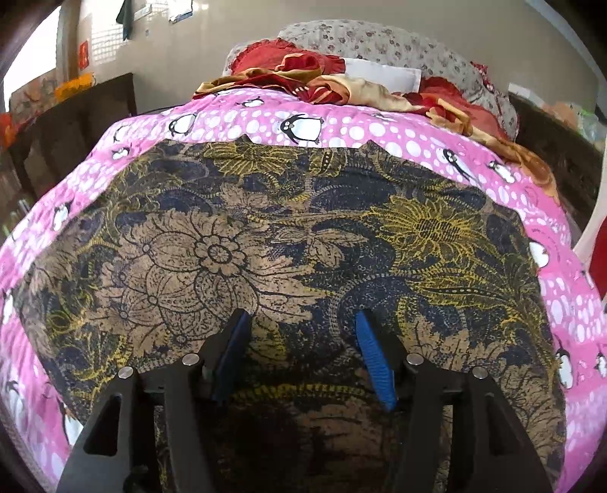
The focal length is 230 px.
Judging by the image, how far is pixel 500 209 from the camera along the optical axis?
6.30 inches

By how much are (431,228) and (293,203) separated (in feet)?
0.35

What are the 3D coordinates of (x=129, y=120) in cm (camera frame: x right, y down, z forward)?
(-36.0, -27.8, 32.2)

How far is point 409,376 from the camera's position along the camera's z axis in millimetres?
67

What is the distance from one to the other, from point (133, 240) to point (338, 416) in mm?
180

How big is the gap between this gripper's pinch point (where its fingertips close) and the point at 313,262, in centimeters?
3.5

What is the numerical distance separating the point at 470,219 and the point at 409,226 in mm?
63

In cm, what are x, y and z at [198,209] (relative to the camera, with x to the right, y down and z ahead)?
(-8.3, -3.5, 17.0)

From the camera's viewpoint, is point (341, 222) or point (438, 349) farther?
point (341, 222)

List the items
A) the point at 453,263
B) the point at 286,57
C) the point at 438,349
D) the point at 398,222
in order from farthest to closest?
the point at 286,57 → the point at 398,222 → the point at 453,263 → the point at 438,349

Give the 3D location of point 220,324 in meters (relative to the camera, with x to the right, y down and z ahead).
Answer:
(-0.044, 0.037, 0.115)

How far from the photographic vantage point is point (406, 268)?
137 millimetres

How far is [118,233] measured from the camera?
15.0 centimetres

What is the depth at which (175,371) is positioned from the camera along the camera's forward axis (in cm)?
6.6

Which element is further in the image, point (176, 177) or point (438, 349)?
point (176, 177)

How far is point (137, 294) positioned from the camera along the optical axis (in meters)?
0.12

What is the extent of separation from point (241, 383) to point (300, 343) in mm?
36

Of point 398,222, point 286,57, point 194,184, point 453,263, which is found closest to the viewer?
point 453,263

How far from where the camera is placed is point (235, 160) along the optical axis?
21.3cm

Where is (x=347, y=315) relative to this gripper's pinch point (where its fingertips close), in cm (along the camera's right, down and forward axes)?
(2.2, -0.4, -1.0)

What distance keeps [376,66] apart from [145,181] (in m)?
0.82

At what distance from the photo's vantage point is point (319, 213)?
0.17 meters

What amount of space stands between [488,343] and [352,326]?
0.09 metres

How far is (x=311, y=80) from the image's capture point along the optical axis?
343mm

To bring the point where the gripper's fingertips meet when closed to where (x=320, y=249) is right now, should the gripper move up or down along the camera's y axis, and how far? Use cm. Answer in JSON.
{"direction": "up", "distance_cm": 4.0}

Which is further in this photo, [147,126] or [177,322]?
[147,126]

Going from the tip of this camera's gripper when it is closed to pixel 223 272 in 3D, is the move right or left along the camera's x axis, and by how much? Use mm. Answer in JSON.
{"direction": "left", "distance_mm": 50}
